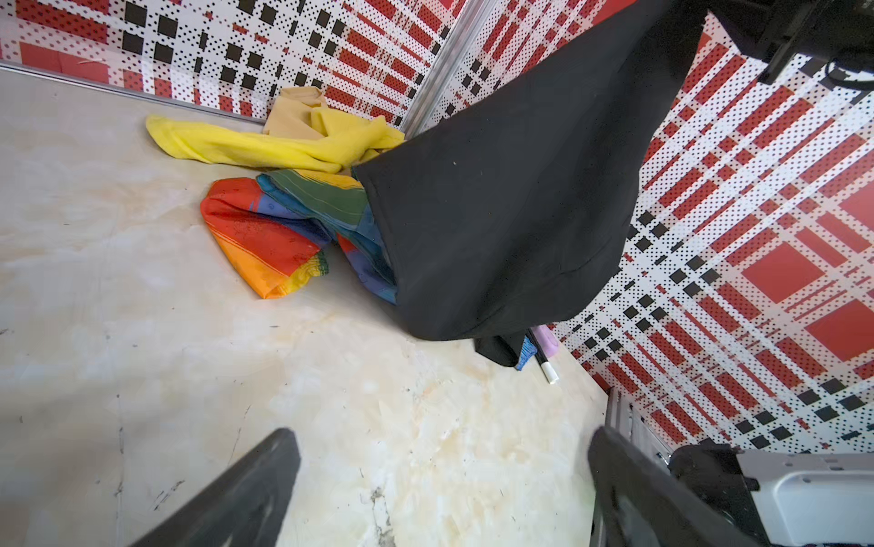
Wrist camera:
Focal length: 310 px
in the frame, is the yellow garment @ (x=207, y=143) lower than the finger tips no
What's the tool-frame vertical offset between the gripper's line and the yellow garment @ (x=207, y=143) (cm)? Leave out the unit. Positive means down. -5.2
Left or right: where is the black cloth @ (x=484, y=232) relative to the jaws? right
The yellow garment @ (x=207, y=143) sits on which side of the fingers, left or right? left
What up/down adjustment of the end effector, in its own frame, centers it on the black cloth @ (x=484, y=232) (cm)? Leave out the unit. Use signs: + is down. 2.1
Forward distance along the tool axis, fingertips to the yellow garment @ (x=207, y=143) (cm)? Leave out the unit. 31.4
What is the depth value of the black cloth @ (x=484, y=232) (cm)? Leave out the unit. 31.6
